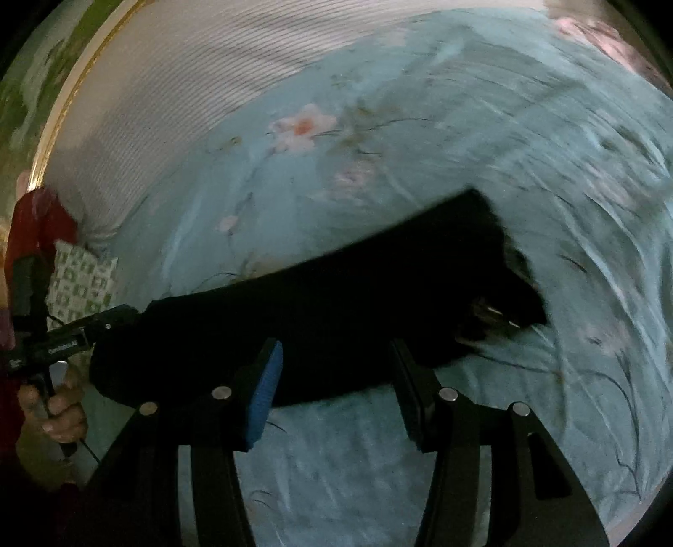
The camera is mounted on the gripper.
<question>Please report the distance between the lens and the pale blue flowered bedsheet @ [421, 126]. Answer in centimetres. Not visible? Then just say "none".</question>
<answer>22.9</answer>
